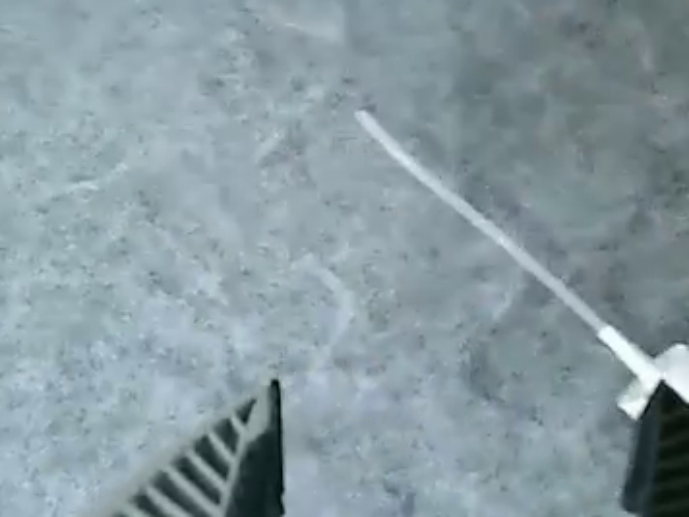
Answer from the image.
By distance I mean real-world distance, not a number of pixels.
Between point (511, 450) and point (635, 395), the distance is 4 cm.
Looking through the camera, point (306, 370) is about 24 cm away.
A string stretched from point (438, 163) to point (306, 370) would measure 7 cm.
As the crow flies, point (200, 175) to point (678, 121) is 13 cm.
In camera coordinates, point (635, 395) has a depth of 22 cm.
